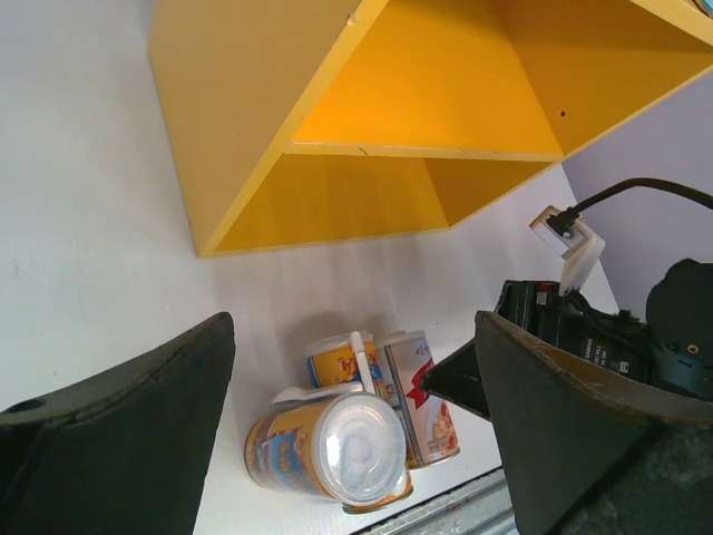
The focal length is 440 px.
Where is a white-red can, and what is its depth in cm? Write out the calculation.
Location: (404, 351)
Endpoints: (395, 333), (435, 462)
Size in pixels = sqrt((435 - 395)^2 + (462 - 333)^2) = 135 px
Actual size: about 12.1 cm
Distance = focal length * actual size / size in pixels = 440 * 12.1 / 135 = 39.4 cm
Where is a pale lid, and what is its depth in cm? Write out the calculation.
Location: (360, 439)
Endpoints: (358, 394), (358, 505)
Size in pixels = 505 - 394 = 111 px
Actual size: about 6.5 cm
Distance = focal length * actual size / size in pixels = 440 * 6.5 / 111 = 25.8 cm
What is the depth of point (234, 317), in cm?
40.2
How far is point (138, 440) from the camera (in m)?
0.086
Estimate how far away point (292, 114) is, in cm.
23.6
